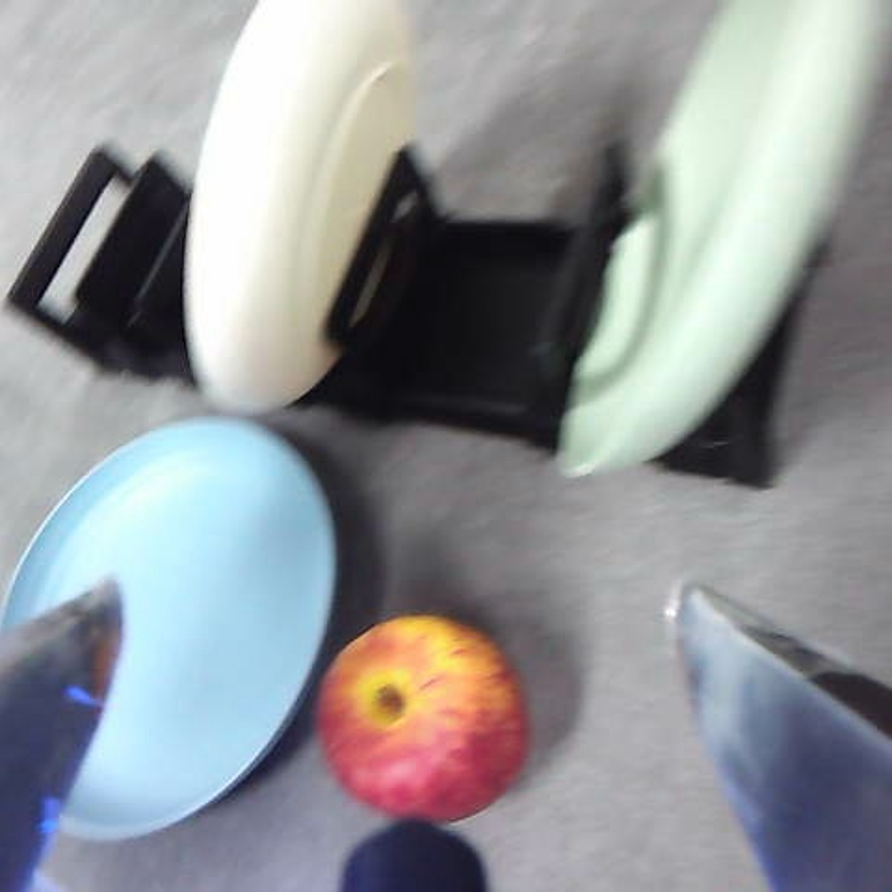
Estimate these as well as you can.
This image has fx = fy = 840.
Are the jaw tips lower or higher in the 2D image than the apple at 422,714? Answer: Higher
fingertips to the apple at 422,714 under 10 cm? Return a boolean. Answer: False
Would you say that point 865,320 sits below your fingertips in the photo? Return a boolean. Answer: False
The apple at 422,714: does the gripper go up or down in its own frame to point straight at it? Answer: Down
